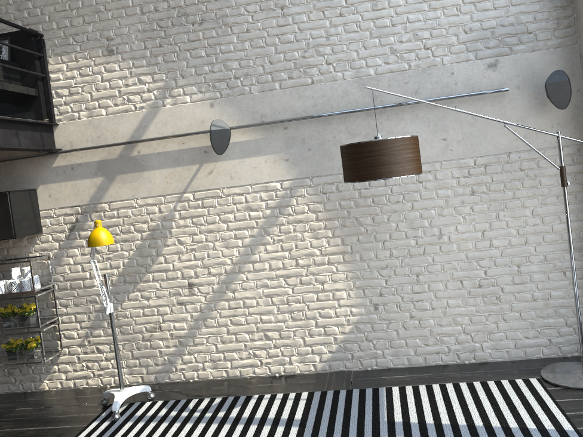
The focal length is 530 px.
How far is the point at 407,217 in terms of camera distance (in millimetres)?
4471

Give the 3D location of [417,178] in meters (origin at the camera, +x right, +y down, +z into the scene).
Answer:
(1.06, -0.33, 4.43)

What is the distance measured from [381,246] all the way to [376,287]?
1.17 ft

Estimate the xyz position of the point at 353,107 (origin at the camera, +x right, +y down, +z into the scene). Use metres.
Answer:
(0.53, -0.94, 4.44)

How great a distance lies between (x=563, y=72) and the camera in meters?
3.92

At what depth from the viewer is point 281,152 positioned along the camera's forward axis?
4580 mm

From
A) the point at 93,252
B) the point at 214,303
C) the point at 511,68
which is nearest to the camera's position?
the point at 511,68

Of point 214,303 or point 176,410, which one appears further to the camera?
point 214,303

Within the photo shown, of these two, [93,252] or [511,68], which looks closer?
[511,68]

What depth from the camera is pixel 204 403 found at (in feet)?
14.4

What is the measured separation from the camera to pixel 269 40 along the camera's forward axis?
4.49 metres

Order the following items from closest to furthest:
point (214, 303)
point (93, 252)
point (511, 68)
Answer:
point (511, 68), point (93, 252), point (214, 303)

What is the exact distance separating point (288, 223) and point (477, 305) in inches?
68.5

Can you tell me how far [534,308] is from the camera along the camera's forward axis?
4399mm

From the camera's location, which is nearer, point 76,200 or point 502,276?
point 502,276

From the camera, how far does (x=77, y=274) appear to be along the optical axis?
500 cm

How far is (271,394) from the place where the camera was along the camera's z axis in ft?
14.4

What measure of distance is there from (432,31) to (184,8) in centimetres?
215

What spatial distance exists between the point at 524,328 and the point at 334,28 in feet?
9.73

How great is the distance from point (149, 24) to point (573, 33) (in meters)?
3.56

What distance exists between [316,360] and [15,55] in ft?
12.7

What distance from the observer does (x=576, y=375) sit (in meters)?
4.00

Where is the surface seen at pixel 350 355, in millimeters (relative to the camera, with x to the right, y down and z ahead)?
(519, 1193, 4686)
